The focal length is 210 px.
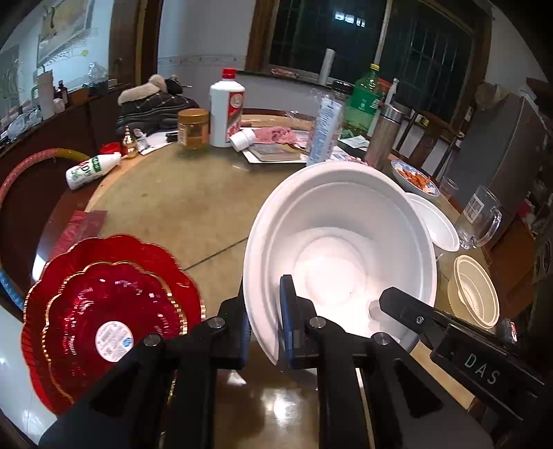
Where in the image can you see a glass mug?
(480, 217)

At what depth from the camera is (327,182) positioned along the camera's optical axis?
12.4cm

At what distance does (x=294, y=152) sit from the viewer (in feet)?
1.51

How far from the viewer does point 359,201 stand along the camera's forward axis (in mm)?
138

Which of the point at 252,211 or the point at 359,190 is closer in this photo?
the point at 359,190

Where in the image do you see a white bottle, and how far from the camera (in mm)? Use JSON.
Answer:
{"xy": [90, 169], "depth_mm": 333}

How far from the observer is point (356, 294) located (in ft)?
0.47

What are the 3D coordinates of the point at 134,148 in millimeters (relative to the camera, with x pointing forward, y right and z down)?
(439, -330, -196)

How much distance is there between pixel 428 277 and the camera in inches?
4.49

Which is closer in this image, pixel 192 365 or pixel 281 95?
pixel 192 365

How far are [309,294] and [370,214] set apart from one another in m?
0.07

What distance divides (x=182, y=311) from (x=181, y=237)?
0.512 ft

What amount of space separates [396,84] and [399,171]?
1.18m

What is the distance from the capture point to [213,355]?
6.4 cm

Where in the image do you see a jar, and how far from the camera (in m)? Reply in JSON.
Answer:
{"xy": [194, 127], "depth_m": 0.400}

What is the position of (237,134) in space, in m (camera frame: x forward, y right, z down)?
(0.431, -0.062, -0.200)

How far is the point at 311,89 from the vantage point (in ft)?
4.32

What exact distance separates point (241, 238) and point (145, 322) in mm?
186

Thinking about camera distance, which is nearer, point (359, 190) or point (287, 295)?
point (287, 295)

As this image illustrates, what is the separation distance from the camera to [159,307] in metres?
0.17
